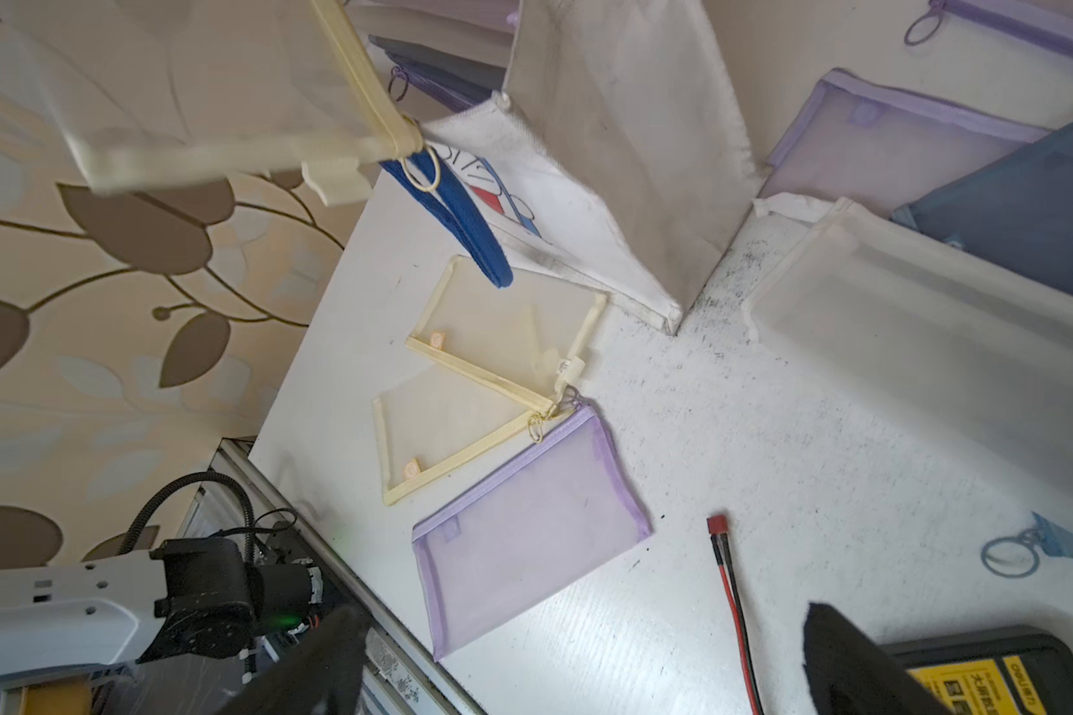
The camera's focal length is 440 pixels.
Looking at the picture, what's the actual width of the purple pouch at [552, 515]?
1: 12 cm
2: 1 cm
3: 5 cm
4: 3 cm
1
How far away does the purple pouch at [552, 515] sit from the point where this was shot?
1: 38 cm
2: 21 cm
1
How far into the scene is the yellow label at [966, 684], counting from the camera?
1: 11 cm
2: 5 cm
3: 23 cm
4: 2 cm
3
Roughly how far is the yellow label at [966, 684] from the purple pouch at [552, 515] in the actual scene?
1: 27 cm
2: 51 cm
3: 15 cm
1
